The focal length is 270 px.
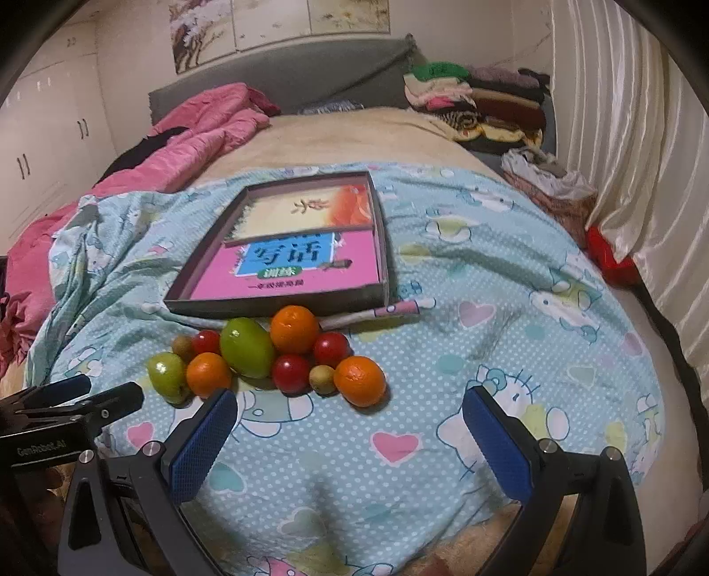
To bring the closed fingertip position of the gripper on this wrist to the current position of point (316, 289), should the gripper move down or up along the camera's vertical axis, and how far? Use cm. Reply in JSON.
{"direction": "up", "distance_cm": 5.7}

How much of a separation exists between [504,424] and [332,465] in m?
0.123

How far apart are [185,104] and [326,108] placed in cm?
101.5

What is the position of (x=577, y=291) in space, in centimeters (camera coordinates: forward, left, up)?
(23.0, -25.6, 2.1)

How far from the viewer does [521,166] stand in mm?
1050

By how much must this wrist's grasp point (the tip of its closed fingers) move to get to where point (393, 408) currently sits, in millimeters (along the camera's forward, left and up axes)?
(54, -28, -33)

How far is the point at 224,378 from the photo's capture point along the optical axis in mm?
197

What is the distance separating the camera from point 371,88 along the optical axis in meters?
1.460

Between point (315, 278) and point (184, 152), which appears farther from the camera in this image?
point (184, 152)

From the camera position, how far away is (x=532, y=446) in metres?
0.063

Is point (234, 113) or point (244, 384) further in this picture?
point (234, 113)

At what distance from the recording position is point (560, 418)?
0.524ft

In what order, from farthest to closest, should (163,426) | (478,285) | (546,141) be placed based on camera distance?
(546,141) > (478,285) > (163,426)

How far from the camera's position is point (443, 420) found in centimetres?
17.1

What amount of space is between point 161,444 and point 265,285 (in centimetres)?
22.5

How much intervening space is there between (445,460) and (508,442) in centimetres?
10.2

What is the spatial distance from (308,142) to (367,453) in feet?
2.930

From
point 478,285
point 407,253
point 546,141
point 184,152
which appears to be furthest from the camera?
point 546,141

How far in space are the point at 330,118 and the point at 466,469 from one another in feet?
4.929

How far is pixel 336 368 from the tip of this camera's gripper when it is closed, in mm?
66

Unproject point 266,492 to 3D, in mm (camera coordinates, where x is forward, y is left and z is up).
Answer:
(147, 58, -123)

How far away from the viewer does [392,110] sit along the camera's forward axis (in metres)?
1.266

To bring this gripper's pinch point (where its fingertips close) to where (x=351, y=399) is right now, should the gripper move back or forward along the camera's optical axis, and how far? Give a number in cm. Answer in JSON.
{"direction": "forward", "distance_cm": 5.2}

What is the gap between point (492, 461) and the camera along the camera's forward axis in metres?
0.078

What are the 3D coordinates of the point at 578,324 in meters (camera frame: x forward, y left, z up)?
(0.216, -0.242, -0.015)

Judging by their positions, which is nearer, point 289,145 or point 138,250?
point 138,250

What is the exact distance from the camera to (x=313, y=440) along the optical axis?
0.173 metres
